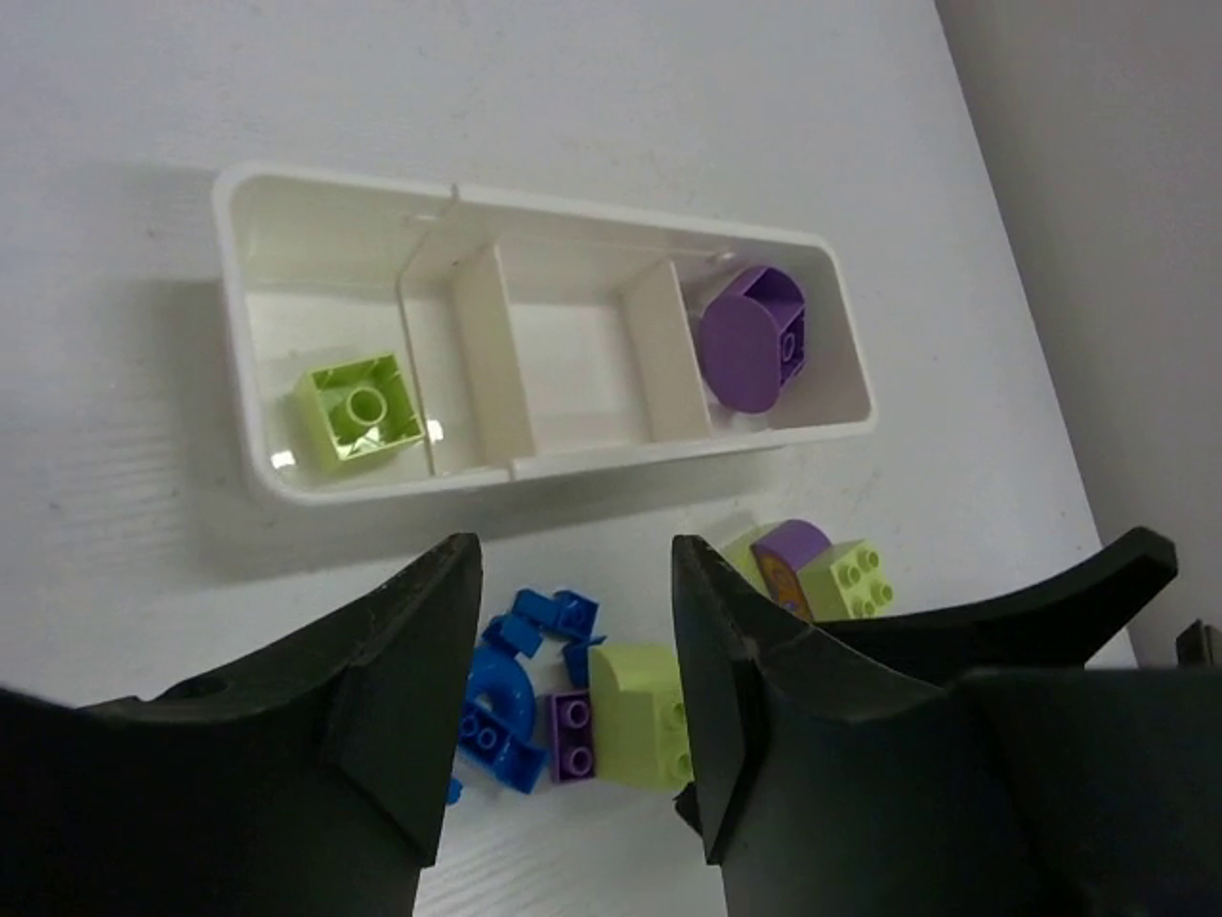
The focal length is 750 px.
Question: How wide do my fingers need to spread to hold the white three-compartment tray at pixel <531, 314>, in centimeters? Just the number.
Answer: 9.8

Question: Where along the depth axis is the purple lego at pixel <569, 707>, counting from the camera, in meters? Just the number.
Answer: 0.266

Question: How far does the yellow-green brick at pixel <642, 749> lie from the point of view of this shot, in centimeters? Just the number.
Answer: 24.9

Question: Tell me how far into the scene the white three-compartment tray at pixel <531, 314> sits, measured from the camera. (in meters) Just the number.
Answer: 0.317

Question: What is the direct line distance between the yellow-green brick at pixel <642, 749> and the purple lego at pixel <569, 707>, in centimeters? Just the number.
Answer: 3.1

